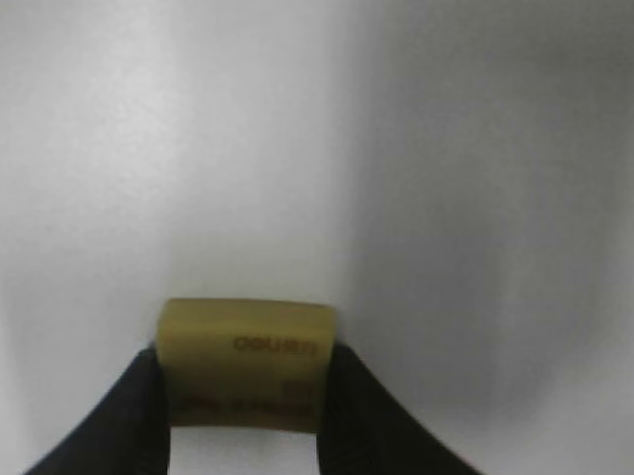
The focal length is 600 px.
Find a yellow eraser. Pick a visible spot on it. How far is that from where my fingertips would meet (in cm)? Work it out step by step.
Where the fingertips would meet: pixel (247, 396), depth ≈ 12.1 cm
Yellow eraser: pixel (244, 336), depth ≈ 10.5 cm
Forward = object depth − fingertip depth = 10.5 − 12.1 = -1.6 cm
Right of the fingertips ≈ 0.0 cm
Down from the fingertips ≈ -1.4 cm
Distance = √(forward² + right² + down²) = √((-1.6)² + 0.0² + (-1.4)²) = 2.1 cm
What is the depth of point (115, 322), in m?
0.113
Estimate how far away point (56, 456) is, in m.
0.081
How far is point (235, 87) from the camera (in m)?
0.095
